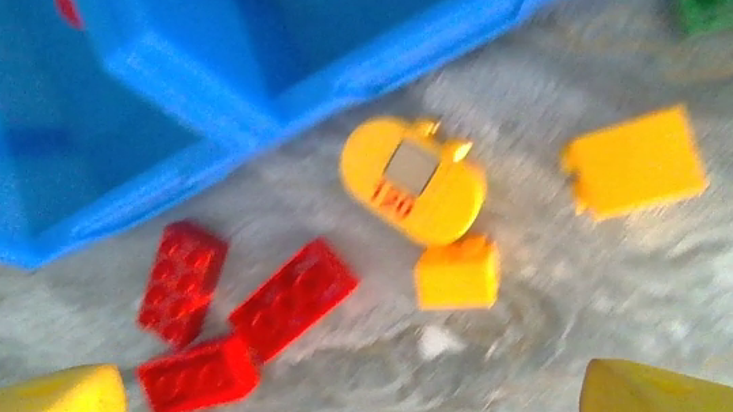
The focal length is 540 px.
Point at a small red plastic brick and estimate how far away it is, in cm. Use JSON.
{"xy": [316, 280], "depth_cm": 25.8}
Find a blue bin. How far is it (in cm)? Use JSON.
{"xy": [246, 15], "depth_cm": 22.6}
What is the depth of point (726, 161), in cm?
21.2
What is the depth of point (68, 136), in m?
0.311
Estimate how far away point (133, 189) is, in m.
0.241
